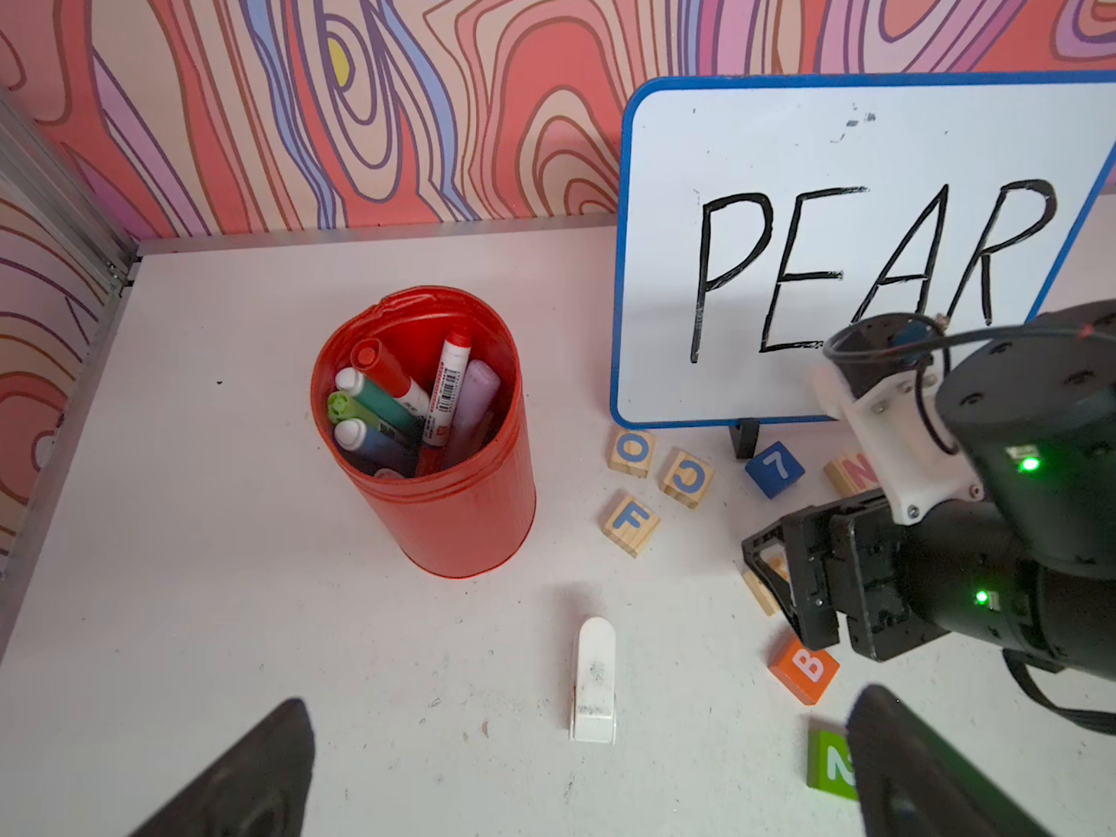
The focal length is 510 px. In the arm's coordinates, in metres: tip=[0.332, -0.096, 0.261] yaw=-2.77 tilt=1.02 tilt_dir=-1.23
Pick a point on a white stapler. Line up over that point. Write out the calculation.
White stapler: at (593, 678)
Where the gripper would land: (537, 761)
Gap right in the image ~ 0.031 m
Gap up in the image ~ 0.037 m
Image right, in the arm's axes = (cos(yaw), sin(yaw)) = (cos(-2.77), sin(-2.77)) = (-0.932, -0.363)
Image up, in the arm's axes = (-sin(yaw), cos(yaw)) = (0.363, -0.932)
Move = gap right * image right + gap up * image up = 0.031 * (-0.932, -0.363) + 0.037 * (0.363, -0.932) = (-0.015, -0.046) m
Target = tip + move = (0.332, -0.096) + (-0.015, -0.046) = (0.317, -0.142) m
Distance to move = sqrt((-0.015)**2 + (-0.046)**2) = 0.048 m
Already lined up (within 0.02 m)? 0.048 >= 0.02, so no
